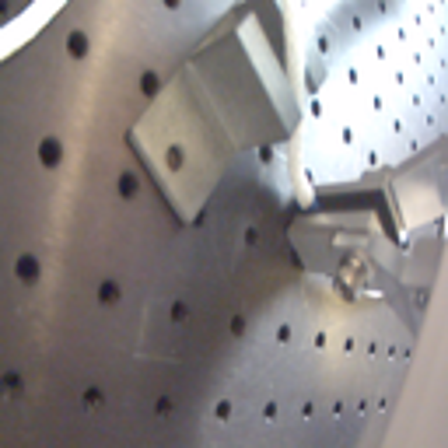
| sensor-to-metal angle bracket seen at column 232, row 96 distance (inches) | 4 |
